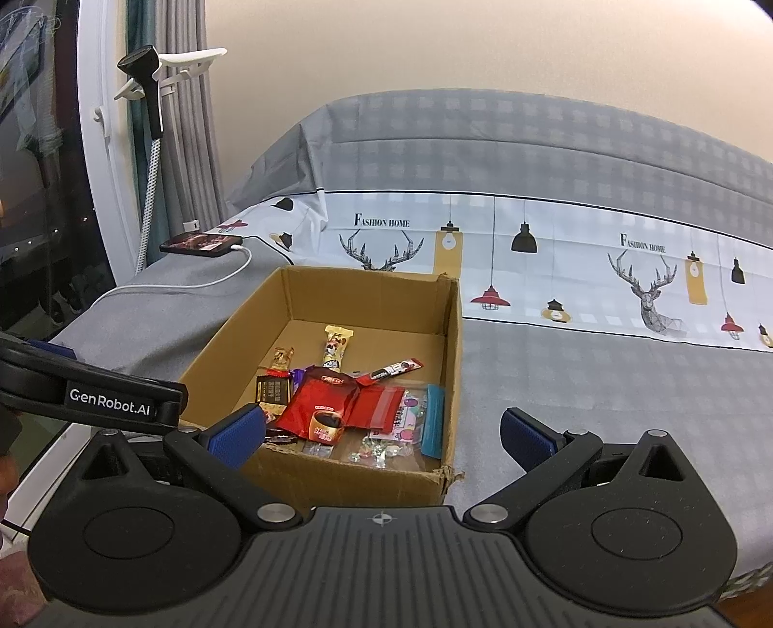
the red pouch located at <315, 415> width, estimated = 3 inches
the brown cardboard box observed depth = 23 inches
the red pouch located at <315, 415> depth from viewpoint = 16 inches
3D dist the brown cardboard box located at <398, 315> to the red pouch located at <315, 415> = 9 inches
